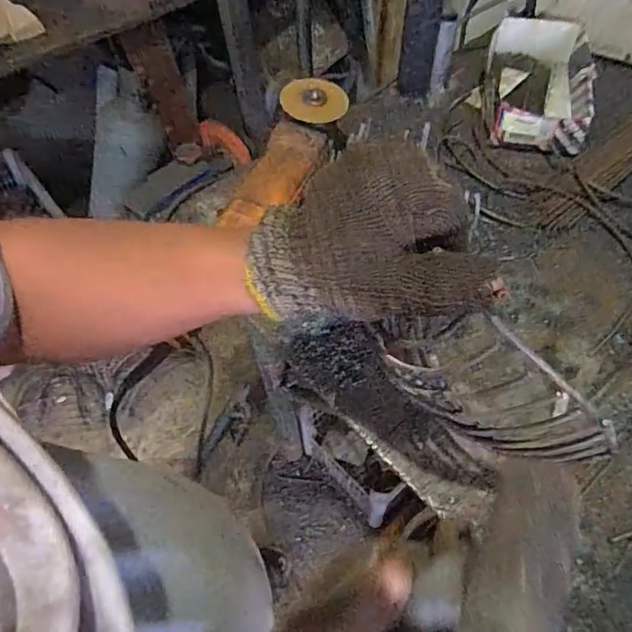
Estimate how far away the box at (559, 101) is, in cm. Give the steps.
Endpoints: (541, 18), (541, 152)
Actual size: about 20.1 cm
Size in pixels = 152 - 18 = 134 px
Focal length: about 500 px
Distance from the camera = focal length * actual size / size in pixels = 500 * 20.1 / 134 = 75.0 cm
